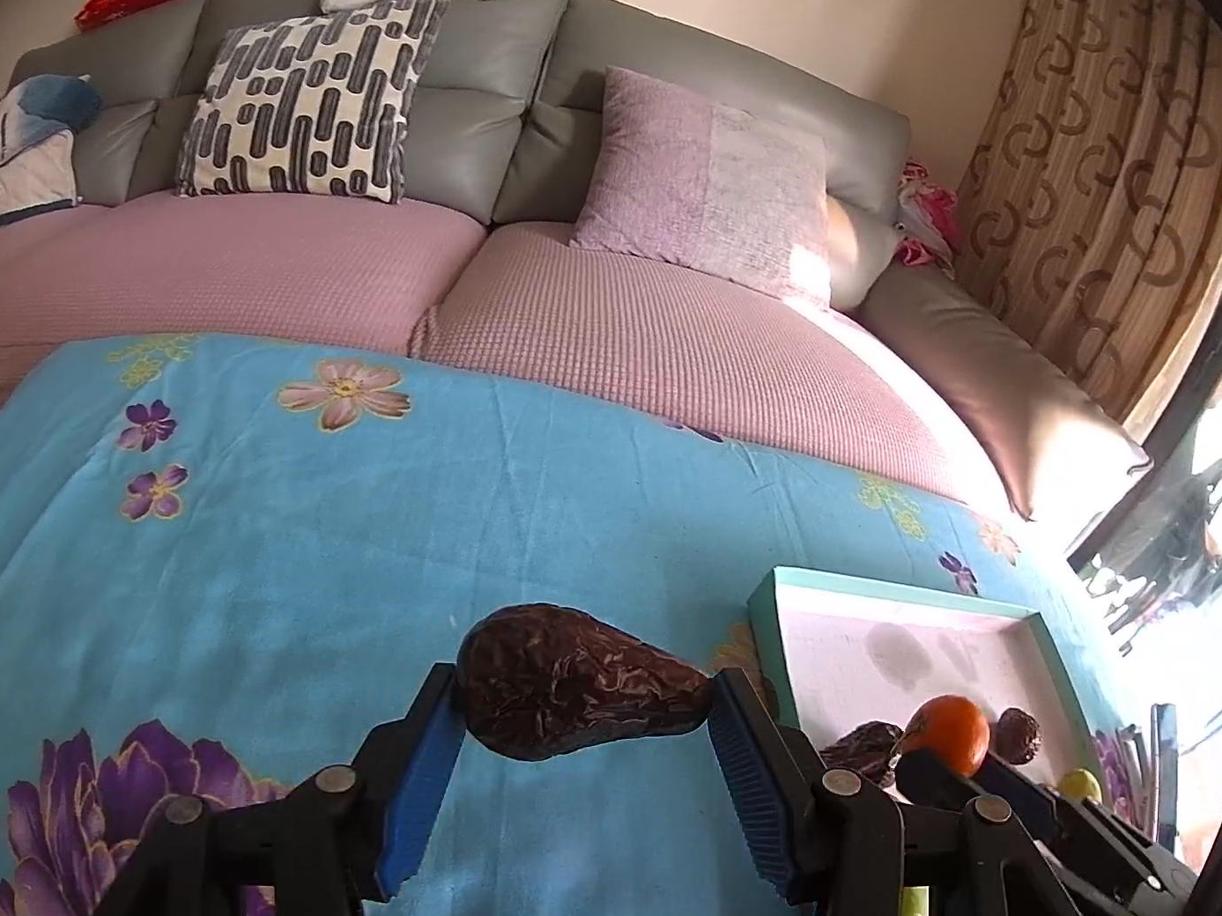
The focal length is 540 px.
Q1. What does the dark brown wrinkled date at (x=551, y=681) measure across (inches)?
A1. 1 in

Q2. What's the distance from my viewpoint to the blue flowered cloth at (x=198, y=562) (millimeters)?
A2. 212 mm

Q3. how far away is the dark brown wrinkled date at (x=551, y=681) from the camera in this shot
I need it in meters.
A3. 0.10 m

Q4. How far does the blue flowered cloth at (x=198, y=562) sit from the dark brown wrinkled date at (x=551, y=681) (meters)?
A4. 0.21 m

